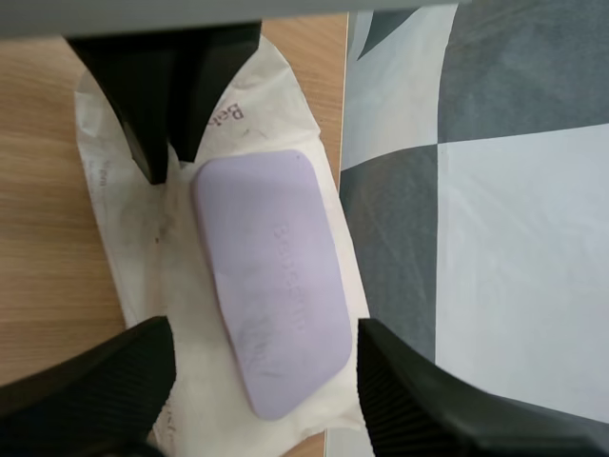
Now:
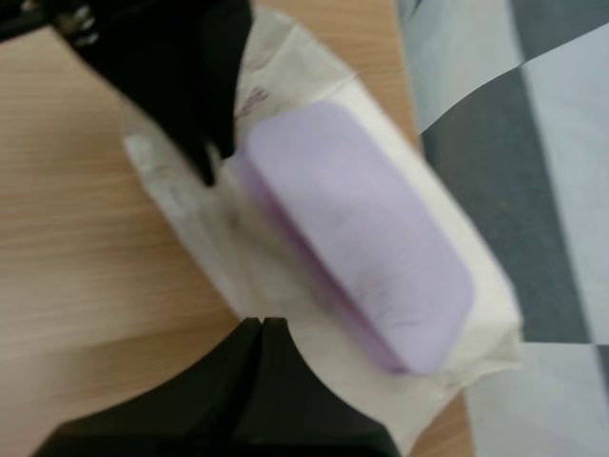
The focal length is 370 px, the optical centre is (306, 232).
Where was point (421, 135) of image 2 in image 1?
[341, 172]
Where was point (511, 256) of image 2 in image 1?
[391, 299]
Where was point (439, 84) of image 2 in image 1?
[368, 133]
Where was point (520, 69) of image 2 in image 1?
[436, 147]
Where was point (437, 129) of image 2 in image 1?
[356, 172]
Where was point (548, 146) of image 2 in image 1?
[441, 217]
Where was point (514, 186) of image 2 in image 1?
[408, 241]
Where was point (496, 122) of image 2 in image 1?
[406, 183]
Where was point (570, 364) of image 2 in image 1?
hidden
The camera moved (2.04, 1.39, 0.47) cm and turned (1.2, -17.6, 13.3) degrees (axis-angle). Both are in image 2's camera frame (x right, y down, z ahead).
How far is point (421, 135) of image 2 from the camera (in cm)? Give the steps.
In image 1: (341, 172)
Lens distortion: small
With the camera's turn undone = (341, 172) rotated by (-1.2, 17.6, -13.3) degrees = (446, 155)
Shift in x = 446 - 421 = 25 px
Pixels from centre = 446 - 306 = 140 px
Depth = (focal length * move right - pixels from centre * move ahead) / shift = (370 * 2.04 - 140 * 0.47) / 25 = (754.8 - 65.8) / 25 = 689 / 25 = 27.6 cm
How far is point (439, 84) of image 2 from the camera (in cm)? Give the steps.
In image 1: (368, 133)
Lens distortion: small
With the camera's turn undone = (368, 133) rotated by (-1.2, 17.6, -13.3) degrees = (466, 106)
Shift in x = 466 - 439 = 27 px
Pixels from centre = 466 - 306 = 160 px
Depth = (focal length * move right - pixels from centre * move ahead) / shift = (370 * 2.04 - 160 * 0.47) / 27 = (754.8 - 75.2) / 27 = 679.6 / 27 = 25.2 cm
